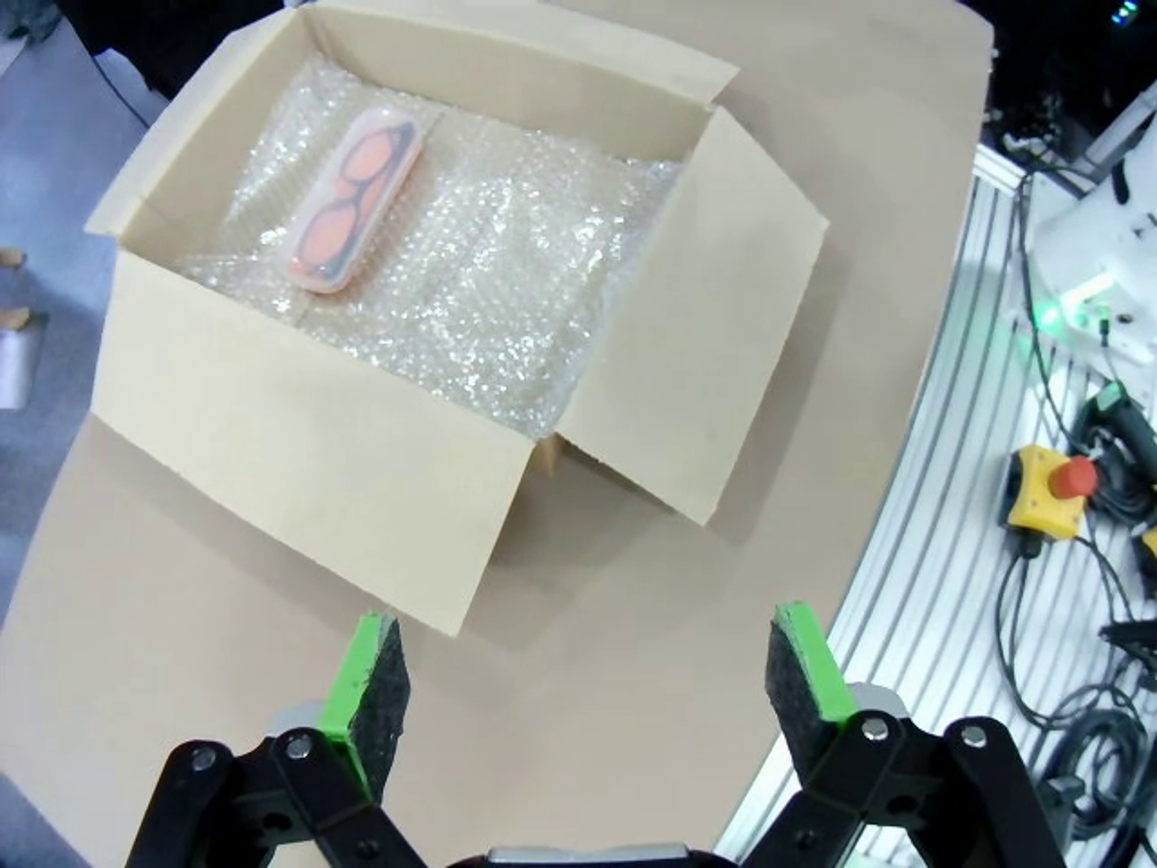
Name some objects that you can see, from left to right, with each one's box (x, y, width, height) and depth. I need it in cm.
1. open cardboard box: [89, 0, 737, 635]; 35.7 cm
2. bubble wrap: [177, 54, 503, 385]; 45.8 cm

